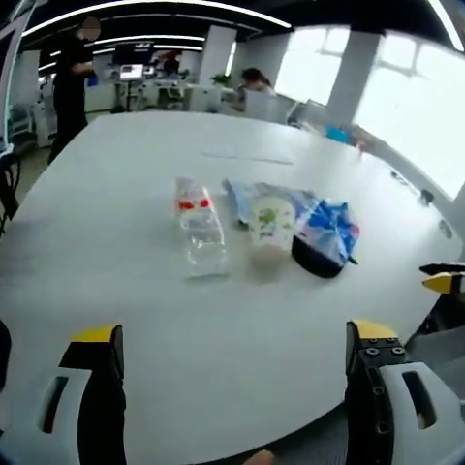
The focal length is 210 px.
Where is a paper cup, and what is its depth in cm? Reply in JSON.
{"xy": [271, 218], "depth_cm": 25.9}
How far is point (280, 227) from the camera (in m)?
0.253
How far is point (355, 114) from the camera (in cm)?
205.6
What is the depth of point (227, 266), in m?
0.272
